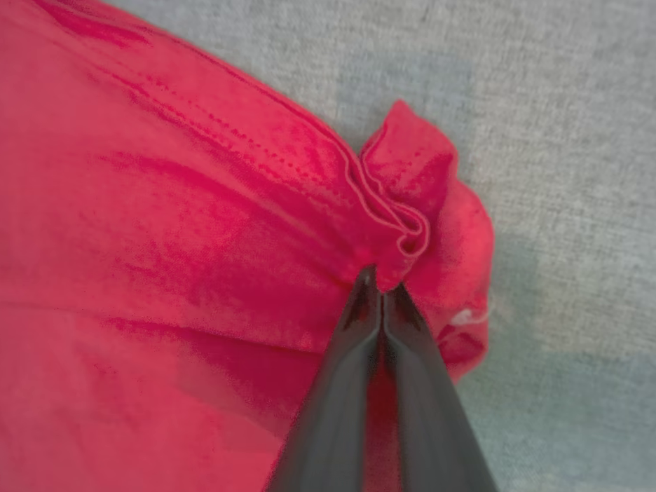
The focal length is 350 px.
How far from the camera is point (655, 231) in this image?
66 mm

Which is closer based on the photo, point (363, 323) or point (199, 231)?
point (363, 323)

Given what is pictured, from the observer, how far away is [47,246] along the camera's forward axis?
0.126m

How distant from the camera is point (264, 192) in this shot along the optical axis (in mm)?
107

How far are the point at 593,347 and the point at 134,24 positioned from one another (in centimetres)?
15.7

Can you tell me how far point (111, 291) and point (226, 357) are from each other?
0.046 metres

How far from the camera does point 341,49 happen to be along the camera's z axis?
89mm

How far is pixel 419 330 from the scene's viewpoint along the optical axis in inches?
3.03

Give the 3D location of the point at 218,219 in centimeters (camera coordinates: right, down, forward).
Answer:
(-3.4, -0.8, 11.2)

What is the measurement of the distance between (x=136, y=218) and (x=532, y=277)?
12.0 cm

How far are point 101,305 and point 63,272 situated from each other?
0.058ft

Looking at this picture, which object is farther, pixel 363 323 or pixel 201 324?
pixel 201 324

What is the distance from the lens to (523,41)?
0.072 m

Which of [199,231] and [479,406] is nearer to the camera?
[479,406]

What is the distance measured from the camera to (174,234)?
4.59 inches

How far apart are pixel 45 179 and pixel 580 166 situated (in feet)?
0.526

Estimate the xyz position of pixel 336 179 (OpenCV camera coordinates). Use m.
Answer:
(0.003, -0.019, 0.098)

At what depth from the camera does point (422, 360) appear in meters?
0.068

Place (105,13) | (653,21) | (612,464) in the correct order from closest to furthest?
(653,21) → (612,464) → (105,13)

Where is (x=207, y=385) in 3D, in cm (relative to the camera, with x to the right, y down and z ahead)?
(-4.0, 4.7, 11.9)

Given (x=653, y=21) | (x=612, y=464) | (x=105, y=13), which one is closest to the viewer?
(x=653, y=21)

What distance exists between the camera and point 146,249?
0.119 meters

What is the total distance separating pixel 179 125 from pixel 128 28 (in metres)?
0.032
